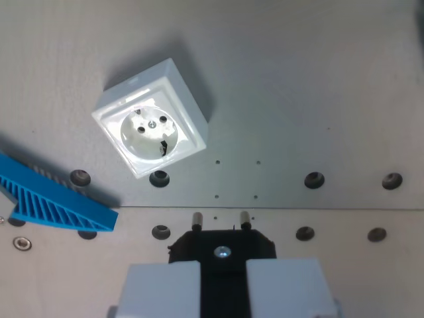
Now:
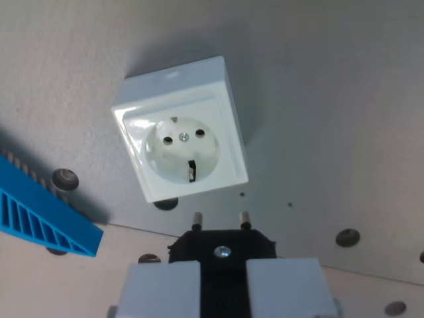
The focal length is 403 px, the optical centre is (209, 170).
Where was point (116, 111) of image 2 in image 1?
[95, 115]
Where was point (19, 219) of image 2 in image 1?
[50, 212]
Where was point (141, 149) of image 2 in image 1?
[120, 139]
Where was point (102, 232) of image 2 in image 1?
[117, 213]
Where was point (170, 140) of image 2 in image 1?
[143, 128]
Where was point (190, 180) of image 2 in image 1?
[162, 155]
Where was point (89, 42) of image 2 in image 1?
[71, 70]
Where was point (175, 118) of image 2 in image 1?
[138, 111]
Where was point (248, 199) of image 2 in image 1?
[222, 165]
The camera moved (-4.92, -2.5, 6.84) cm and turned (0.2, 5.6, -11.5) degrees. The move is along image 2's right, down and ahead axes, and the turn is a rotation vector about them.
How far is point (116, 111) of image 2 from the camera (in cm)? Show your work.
Same point in image 1: (95, 115)
Lens distortion: small
Corrected for the turn = (95, 115) rotated by (-0.2, -5.6, 11.5) degrees = (65, 88)
Disparity in x = 65 − 116 = -51 px
Pixels from centre = 65 − 209 = -144 px
Depth = (focal length × move right − pixels from centre × move ahead) ÷ disparity = (403 × (-4.92) − (-144) × 6.84) ÷ (-51) = (-1982.76 − (-984.96)) ÷ (-51) = -997.8 ÷ (-51) = 19.6 cm
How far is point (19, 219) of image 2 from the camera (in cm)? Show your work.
Same point in image 1: (50, 212)
Lens distortion: small
Corrected for the turn = (50, 212) rotated by (-0.2, -5.6, 11.5) degrees = (-3, 177)
Disparity in y = 177 − 219 = -42 px
Pixels from centre = 177 − 170 = 7 px
Depth = (focal length × move down − pixels from centre × move ahead) ÷ disparity = (403 × (-2.5) − 7 × 6.84) ÷ (-42) = (-1007.5 − 47.88) ÷ (-42) = -1055.38 ÷ (-42) = 25.1 cm
